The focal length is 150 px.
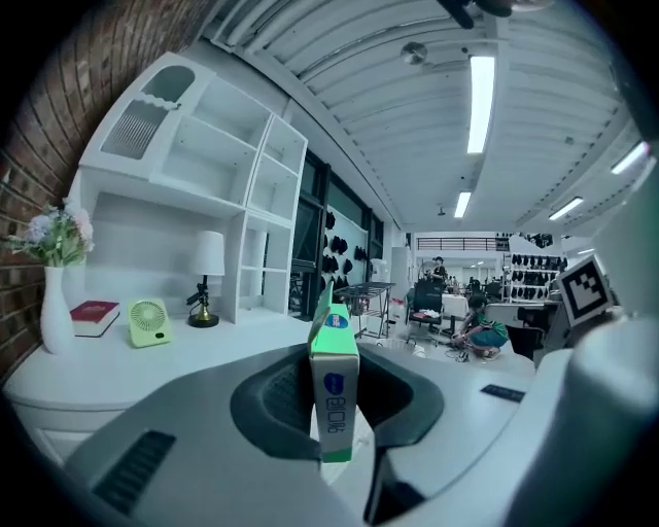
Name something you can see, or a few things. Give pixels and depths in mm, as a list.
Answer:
- box [336,382]: 74 mm

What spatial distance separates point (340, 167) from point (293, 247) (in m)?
1.434

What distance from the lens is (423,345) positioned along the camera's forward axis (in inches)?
80.34

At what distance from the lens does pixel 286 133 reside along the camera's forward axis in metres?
0.811

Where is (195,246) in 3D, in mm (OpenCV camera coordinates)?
(-531, -72, 492)

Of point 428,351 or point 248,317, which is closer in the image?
point 248,317

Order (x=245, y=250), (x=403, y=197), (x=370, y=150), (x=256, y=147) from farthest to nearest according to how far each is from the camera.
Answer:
(x=403, y=197)
(x=370, y=150)
(x=245, y=250)
(x=256, y=147)

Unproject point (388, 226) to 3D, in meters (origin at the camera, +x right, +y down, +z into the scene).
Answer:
(1.566, -1.043, 4.061)

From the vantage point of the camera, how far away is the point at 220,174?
2.324 feet

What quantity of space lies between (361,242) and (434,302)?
177.9 centimetres

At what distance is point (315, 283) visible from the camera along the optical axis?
6.291ft

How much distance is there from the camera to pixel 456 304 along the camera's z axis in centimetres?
218.1

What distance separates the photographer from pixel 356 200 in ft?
9.894

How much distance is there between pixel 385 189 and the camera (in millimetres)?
3049

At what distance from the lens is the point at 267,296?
911 mm

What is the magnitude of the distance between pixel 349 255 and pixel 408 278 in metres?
1.982

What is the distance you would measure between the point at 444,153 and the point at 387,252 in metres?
2.632

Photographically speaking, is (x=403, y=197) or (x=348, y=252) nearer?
(x=348, y=252)
